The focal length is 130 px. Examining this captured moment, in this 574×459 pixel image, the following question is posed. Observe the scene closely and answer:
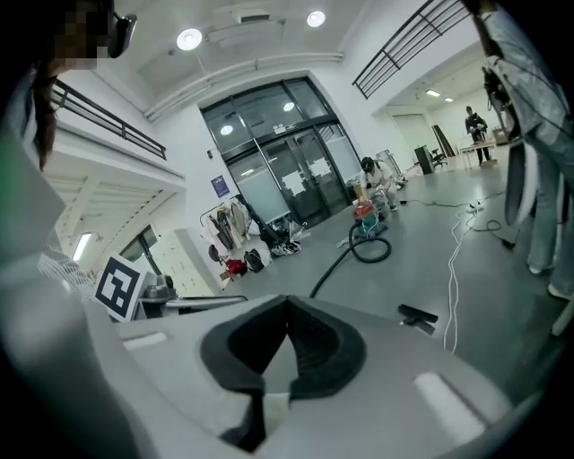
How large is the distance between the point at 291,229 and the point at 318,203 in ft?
3.628

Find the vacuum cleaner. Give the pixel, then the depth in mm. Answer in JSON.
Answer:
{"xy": [367, 215], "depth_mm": 1521}

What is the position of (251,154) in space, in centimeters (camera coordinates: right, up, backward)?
(-94.2, 192.9, -316.0)

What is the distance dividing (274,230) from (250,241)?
784 mm

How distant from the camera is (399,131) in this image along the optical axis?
136.35 inches

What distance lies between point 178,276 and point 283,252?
96.51 inches

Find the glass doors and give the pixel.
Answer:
(288, 189)

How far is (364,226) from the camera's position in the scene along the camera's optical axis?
1.625 metres

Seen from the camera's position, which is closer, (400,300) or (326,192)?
(400,300)

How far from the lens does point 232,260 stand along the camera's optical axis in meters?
2.682

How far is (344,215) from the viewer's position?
123.03 inches

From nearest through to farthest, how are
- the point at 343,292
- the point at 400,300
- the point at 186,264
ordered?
the point at 400,300 → the point at 343,292 → the point at 186,264

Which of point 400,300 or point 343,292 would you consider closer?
point 400,300

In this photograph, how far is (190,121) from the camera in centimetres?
244.5

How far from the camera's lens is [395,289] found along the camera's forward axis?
79.9 cm

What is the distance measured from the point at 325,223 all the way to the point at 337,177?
1.423m

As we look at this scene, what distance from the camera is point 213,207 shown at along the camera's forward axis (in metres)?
2.823

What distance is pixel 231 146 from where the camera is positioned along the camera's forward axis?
10.028 ft

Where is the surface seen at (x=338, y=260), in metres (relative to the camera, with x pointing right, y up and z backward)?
(0.569, -0.351, -1.449)
